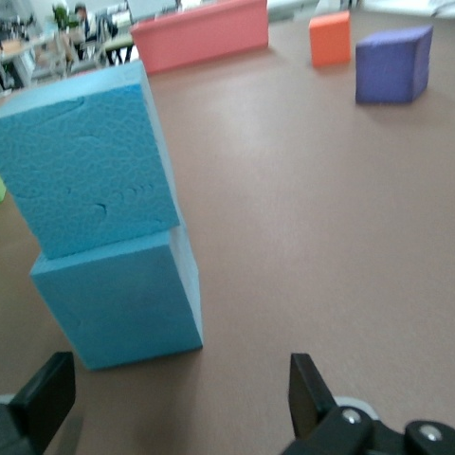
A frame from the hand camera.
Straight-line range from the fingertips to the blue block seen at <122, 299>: 40 mm.
